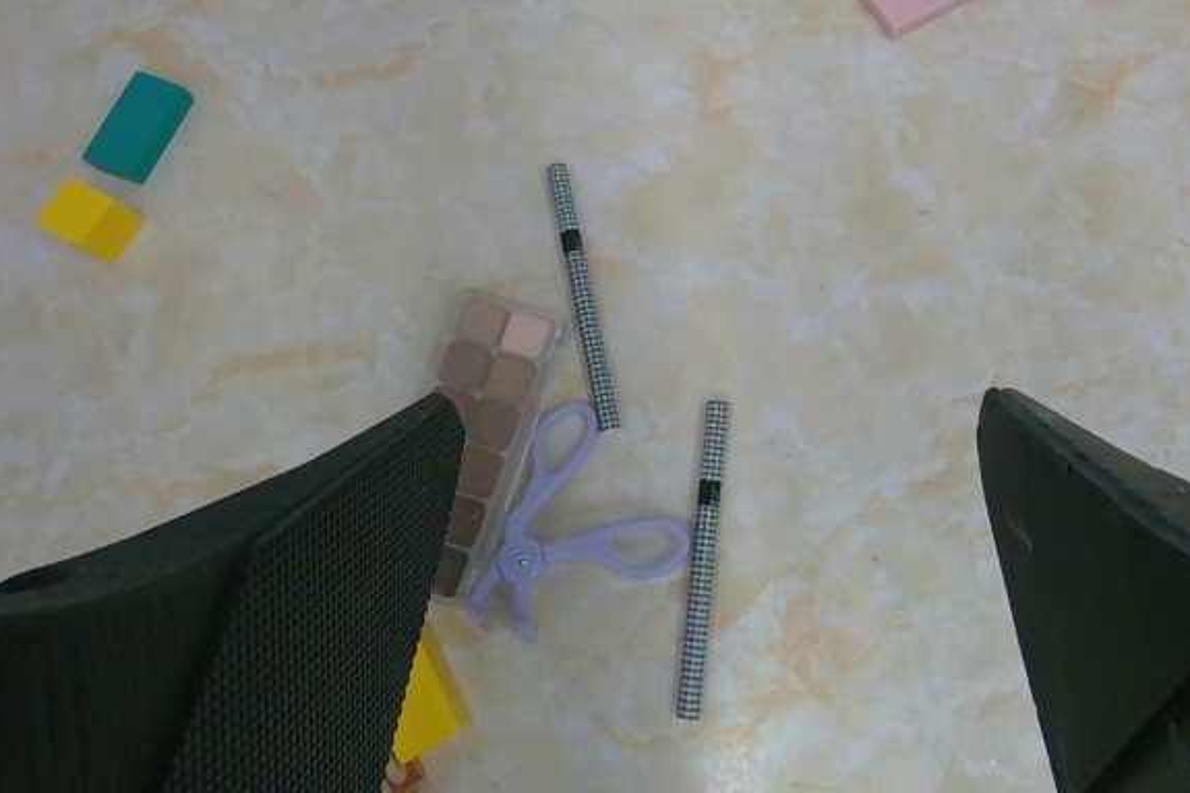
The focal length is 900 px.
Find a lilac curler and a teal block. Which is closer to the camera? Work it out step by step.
Lilac curler: pixel (524, 555), depth ~ 36.6 cm
Teal block: pixel (133, 135), depth ~ 41.4 cm
Comparison: 36.6 < 41.4
Closer to the camera: lilac curler
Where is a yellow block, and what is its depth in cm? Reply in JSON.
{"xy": [85, 214], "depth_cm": 38.8}
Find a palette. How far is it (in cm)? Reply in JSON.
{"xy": [506, 336], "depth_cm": 40.3}
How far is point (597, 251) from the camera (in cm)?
41.9
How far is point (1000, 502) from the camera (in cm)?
13.7
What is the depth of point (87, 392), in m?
0.388
